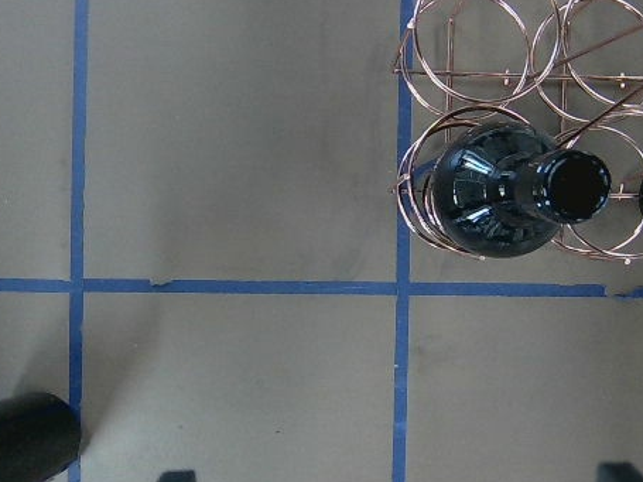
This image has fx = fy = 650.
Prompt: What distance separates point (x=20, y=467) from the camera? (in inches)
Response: I'd estimate 15.8 in.

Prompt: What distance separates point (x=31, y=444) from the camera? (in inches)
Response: I'd estimate 16.6 in.

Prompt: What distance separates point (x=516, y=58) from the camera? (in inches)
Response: I'd estimate 19.0 in.

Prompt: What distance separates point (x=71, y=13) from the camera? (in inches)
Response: I'd estimate 19.3 in.

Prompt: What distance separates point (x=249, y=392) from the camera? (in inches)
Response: I'd estimate 19.4 in.

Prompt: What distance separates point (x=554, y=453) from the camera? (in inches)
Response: I'd estimate 19.2 in.

